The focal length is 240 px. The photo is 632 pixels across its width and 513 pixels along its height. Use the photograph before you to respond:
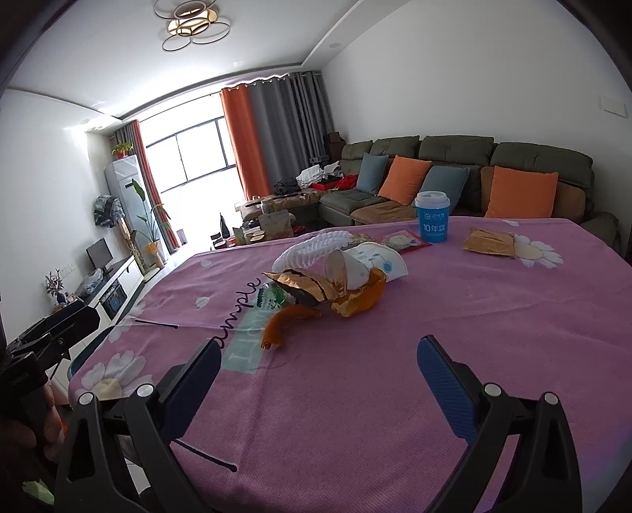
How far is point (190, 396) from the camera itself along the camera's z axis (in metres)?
0.073

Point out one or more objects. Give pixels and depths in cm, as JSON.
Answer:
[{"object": "white pleated wrapper", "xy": [312, 247], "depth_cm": 27.3}, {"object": "tipped paper cup", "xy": [348, 270], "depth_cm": 26.4}, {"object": "blue cup", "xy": [433, 215], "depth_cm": 34.3}, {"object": "pink flowered cloth", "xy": [395, 375], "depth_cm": 17.7}]

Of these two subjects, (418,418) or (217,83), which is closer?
(418,418)

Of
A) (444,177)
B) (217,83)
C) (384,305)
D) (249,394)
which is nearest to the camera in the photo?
(249,394)

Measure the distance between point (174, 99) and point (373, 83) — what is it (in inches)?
109.58

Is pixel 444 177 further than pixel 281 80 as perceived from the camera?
No

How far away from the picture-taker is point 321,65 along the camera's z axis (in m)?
2.811

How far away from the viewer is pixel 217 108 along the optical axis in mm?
3099

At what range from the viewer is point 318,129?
3457 mm

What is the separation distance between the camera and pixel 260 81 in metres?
2.851

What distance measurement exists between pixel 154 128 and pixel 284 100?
2.245 meters

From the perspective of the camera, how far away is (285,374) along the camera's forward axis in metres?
0.202

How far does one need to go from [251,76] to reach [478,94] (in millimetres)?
3151

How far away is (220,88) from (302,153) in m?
1.780

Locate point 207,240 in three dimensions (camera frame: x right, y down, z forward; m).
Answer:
(-1.735, -0.513, 3.499)

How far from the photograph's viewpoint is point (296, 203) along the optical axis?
7.995 feet

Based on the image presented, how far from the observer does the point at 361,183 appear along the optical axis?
2.248 meters

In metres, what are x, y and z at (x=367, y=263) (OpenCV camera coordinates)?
(0.057, -0.012, 0.277)
